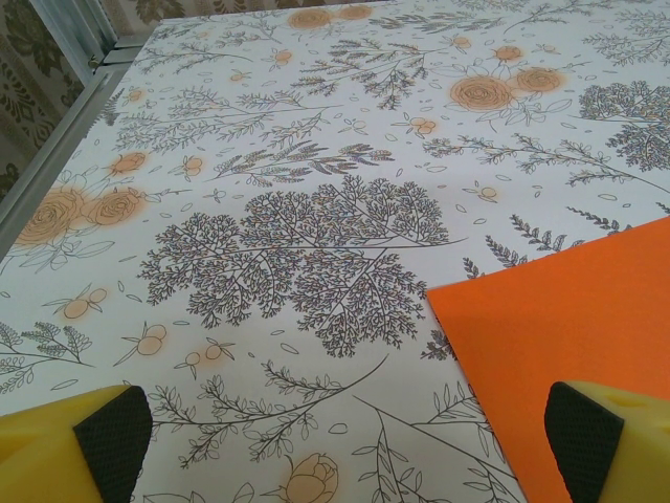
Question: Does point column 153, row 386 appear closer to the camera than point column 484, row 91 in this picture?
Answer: yes

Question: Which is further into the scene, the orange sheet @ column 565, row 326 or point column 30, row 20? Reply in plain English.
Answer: Point column 30, row 20 sits farther back.

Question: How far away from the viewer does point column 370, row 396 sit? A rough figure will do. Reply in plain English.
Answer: Around 0.16 m.

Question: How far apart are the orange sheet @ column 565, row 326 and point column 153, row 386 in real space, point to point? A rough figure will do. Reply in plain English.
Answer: 0.17 m

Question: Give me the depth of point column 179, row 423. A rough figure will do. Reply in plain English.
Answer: Close to 0.16 m.

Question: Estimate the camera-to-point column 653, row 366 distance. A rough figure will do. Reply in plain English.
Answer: I'd estimate 0.16 m.

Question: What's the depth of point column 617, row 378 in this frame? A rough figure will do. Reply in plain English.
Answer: Roughly 0.15 m.

